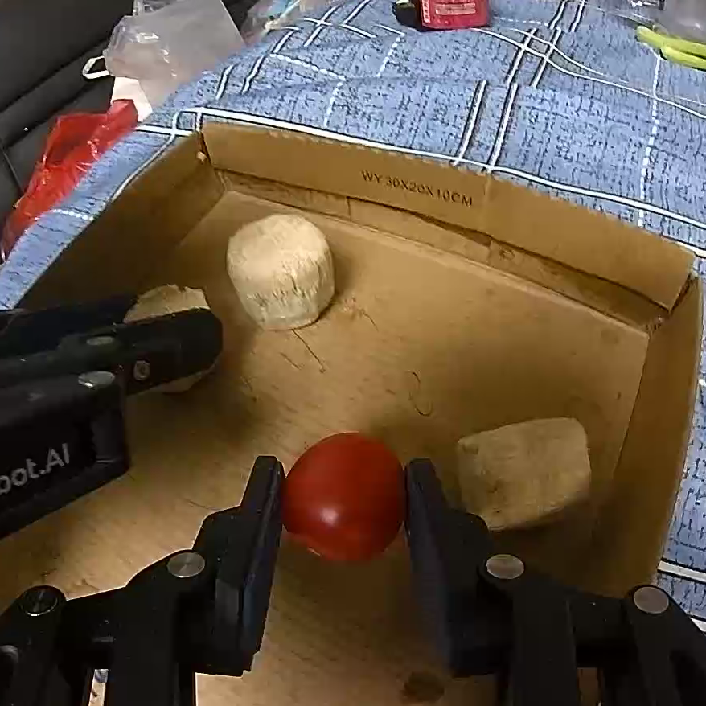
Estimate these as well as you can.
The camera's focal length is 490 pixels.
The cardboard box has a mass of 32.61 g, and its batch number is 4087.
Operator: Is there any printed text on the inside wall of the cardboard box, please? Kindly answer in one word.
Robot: Yes
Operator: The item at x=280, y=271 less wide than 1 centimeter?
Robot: nope
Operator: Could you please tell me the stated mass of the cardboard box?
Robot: 32.61 g
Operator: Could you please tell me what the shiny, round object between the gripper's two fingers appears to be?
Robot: It appears to be a small red tomato.
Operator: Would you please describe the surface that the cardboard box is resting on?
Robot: The box is resting on a blue fabric with a pattern of white lines.
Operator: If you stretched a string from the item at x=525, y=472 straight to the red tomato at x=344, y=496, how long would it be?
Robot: 4 centimeters
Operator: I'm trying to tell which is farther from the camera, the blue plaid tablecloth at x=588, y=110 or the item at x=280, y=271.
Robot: the blue plaid tablecloth
